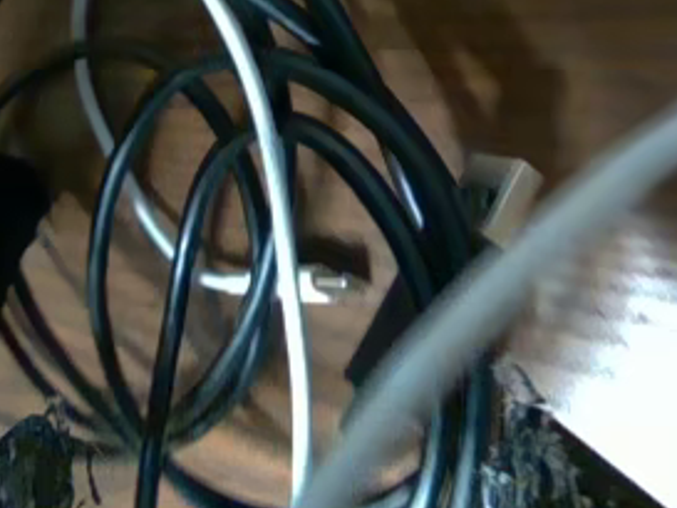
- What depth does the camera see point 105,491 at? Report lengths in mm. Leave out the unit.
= 226
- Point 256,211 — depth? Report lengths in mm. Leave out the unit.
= 152
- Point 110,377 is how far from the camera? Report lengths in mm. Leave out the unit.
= 188
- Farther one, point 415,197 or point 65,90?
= point 65,90
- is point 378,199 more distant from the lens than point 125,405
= nope
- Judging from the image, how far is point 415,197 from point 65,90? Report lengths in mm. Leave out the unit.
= 107
